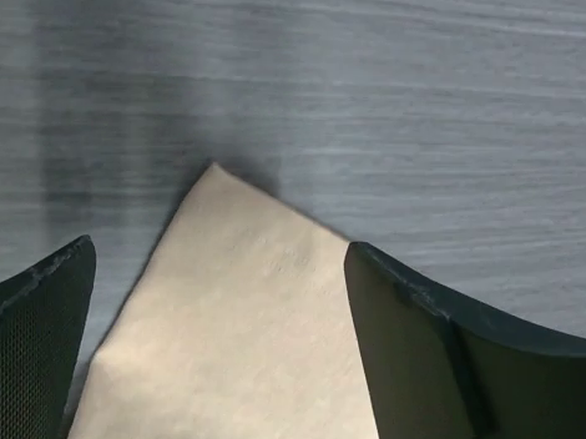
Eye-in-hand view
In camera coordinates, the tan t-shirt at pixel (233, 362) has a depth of 19.1cm.
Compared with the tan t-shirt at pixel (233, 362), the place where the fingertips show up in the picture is higher.
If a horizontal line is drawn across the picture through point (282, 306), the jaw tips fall above it.
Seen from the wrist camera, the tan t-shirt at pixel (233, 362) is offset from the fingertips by 0.3cm right.
